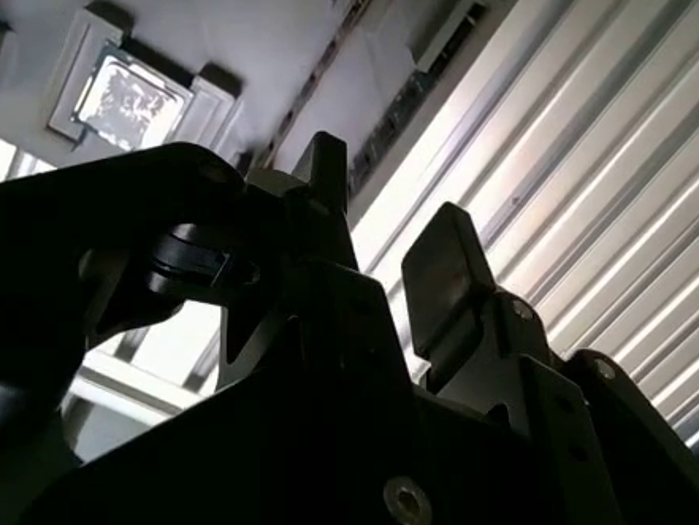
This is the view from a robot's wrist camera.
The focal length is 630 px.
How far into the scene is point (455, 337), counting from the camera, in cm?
12.4 cm
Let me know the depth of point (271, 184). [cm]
12.2 cm
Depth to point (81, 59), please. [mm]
233 mm
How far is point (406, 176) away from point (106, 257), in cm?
19.9 cm
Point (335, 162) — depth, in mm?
135 mm
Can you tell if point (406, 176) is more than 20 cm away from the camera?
yes
